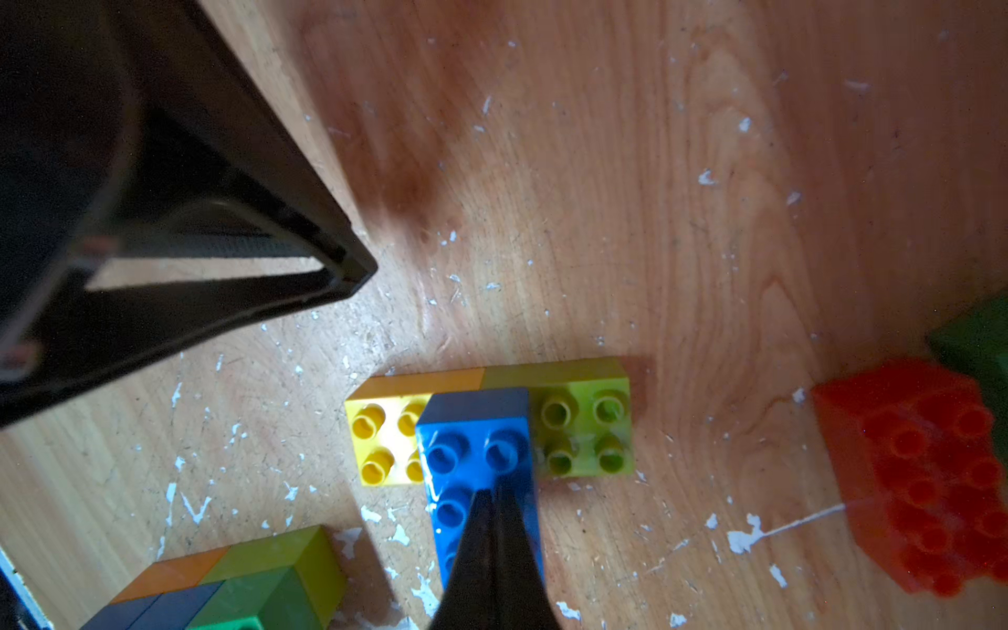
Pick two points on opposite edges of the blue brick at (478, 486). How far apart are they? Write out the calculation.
Actual size ≈ 3.0 cm
Edges: (426, 491), (534, 482)
Apparent size = √((534 − 426)² + (491 − 482)²) = 108 px
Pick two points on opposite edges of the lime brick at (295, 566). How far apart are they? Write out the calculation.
Actual size ≈ 5.4 cm
Edges: (235, 545), (346, 585)
Apparent size = √((346 − 235)² + (585 − 545)²) = 118 px
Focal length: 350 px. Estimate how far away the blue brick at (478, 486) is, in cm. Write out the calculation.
Distance = focal length × actual size ÷ apparent size = 350 × 3.0 ÷ 108 = 9.7 cm
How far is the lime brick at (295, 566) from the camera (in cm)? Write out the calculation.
Distance = focal length × actual size ÷ apparent size = 350 × 5.4 ÷ 118 = 16.0 cm
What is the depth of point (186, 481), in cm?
16.3
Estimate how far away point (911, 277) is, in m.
0.116
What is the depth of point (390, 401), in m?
0.123
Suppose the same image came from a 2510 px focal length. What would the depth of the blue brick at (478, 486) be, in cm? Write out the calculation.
Distance = focal length × actual size ÷ apparent size = 2510 × 3.0 ÷ 108 = 69.7 cm
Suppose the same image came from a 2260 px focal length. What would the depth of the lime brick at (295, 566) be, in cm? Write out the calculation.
Distance = focal length × actual size ÷ apparent size = 2260 × 5.4 ÷ 118 = 103.4 cm
